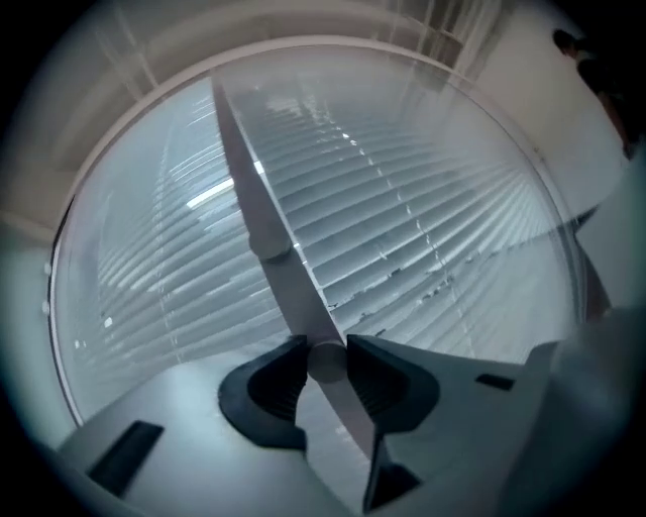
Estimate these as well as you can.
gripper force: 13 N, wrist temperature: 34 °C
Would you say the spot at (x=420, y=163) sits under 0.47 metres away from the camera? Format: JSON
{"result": true}
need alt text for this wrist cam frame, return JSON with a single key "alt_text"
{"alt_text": "Fisheye view from a gripper with black finger pads, with a long grey bar running up in front of pale horizontal slats."}
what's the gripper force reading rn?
The gripper force is reading 13 N.
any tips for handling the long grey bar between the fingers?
grip lightly, don't bend it
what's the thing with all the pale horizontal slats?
window blinds
